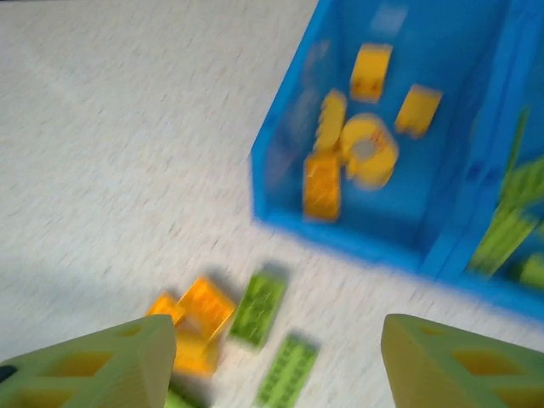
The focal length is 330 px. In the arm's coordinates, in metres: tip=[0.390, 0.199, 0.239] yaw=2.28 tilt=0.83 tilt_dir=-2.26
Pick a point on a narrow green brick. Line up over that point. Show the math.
Narrow green brick: at (259, 305)
Going straight down, the gripper lands at: (322, 331)
Offset right in the picture ≈ -0.055 m
Offset up in the picture ≈ 0.022 m
Picture right, in the arm's axes = (cos(yaw), sin(yaw)) = (cos(2.28), sin(2.28)) = (-0.651, 0.759)
Picture up, in the arm's axes = (-sin(yaw), cos(yaw)) = (-0.759, -0.651)
Move = offset right × picture right + offset up × picture up = -0.055 × (-0.651, 0.759) + 0.022 × (-0.759, -0.651) = (0.019, -0.056) m
Goal = tip + move = (0.390, 0.199) + (0.019, -0.056) = (0.409, 0.143) m
Length of the move = √(0.019² + (-0.056)²) = 0.059 m
Already lined up (within 0.02 m)? 0.059 ≥ 0.02, so no
